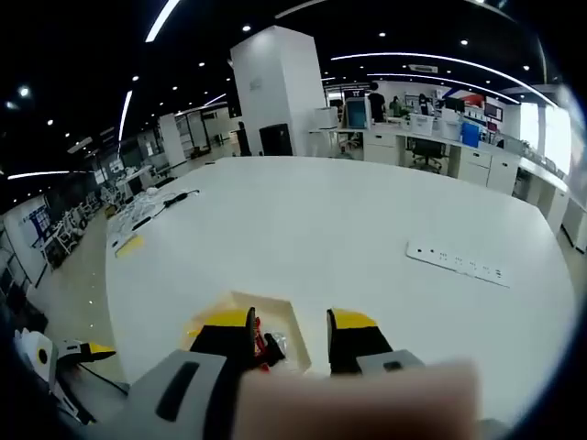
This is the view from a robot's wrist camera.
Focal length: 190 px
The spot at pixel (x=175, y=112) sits 491.4 cm from the camera.
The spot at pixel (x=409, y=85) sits 417.2 cm from the camera.
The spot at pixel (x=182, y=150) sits 556.4 cm from the camera.
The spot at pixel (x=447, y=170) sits 232.3 cm from the camera.
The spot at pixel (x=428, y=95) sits 391.5 cm from the camera.
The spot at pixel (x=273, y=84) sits 223.0 cm from the camera.
